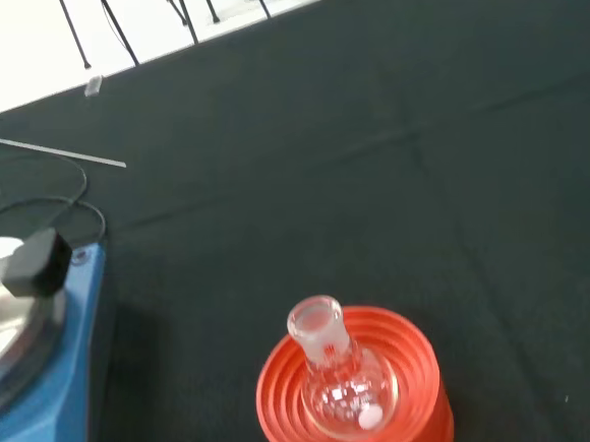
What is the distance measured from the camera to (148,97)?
0.74 meters

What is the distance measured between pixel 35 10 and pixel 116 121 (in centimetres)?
289.6

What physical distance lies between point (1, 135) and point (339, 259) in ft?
1.73

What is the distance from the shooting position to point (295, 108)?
2.031 feet

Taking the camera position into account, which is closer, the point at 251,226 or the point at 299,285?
the point at 299,285

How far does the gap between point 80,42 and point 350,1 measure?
240.5 centimetres

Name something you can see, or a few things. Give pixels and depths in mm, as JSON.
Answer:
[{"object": "round-bottom flask", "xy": [341, 384], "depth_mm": 299}]

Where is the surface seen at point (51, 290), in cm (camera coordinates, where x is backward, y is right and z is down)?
(-34.6, -13.4, 3.8)

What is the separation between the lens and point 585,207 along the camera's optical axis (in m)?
0.41

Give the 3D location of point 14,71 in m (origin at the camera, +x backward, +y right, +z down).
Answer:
(-2.798, -1.235, -0.661)

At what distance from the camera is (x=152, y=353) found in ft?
1.42

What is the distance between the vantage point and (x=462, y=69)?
58.1cm

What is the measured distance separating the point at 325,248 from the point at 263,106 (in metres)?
0.24

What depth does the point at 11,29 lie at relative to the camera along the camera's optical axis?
10.271ft

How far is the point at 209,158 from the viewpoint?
599 mm

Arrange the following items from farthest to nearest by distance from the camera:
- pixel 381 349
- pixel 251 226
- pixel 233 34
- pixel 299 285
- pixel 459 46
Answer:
1. pixel 233 34
2. pixel 459 46
3. pixel 251 226
4. pixel 299 285
5. pixel 381 349

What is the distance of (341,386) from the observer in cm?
29.9

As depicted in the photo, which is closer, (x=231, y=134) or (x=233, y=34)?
(x=231, y=134)
